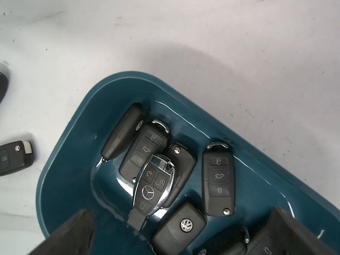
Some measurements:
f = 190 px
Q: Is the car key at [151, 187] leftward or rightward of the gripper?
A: Left
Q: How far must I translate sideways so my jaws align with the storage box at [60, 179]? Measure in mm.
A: Left 111 mm
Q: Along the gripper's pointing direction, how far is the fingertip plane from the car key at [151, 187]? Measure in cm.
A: Roughly 6.8 cm
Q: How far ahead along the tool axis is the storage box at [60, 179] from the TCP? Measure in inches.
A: Roughly 2.5 in
